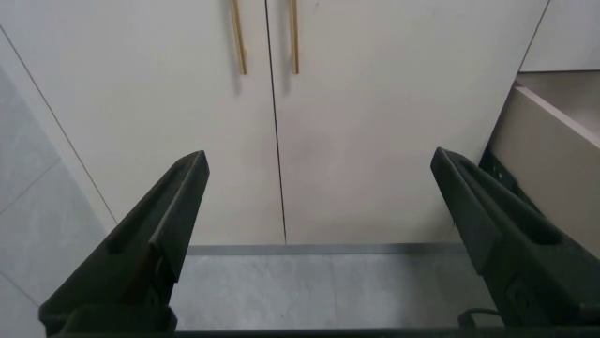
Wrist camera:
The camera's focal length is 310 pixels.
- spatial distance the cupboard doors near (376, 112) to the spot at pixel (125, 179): 0.499 metres.
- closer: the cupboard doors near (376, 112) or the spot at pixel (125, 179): The cupboard doors near (376, 112).
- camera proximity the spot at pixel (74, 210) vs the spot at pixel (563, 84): The spot at pixel (563, 84).
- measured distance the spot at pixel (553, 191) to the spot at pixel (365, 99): 0.305 metres.
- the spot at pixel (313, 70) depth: 0.472 metres.
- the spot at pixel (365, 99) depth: 0.503 metres.
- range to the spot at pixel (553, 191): 0.429 metres.
